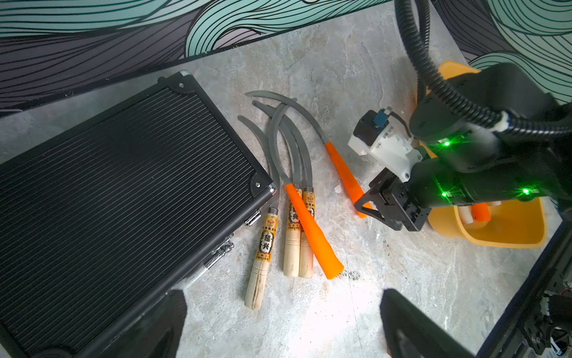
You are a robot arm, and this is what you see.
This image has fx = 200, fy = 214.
Input: Would you say my fingertips are to the left of the top orange handle seen at (354, 190)? Yes or no?
Output: yes
Input: How do I get the black ribbed case seen at (122, 200) to the location of the orange-handled small sickle seen at (328, 261)? Answer in camera directions: left/right, up/down, forward/back.
Output: 9.8 inches to the right / 3.5 inches down / 2.7 inches forward
Input: To get the top orange handle seen at (354, 190) over to the black ribbed case seen at (122, 200), would it have to move closer to the camera or farther from the camera?
Output: closer
Input: Answer up or down. In the frame, which way is the orange-handled small sickle seen at (328, 261) from the top orange handle seen at (354, 190)?
Output: down
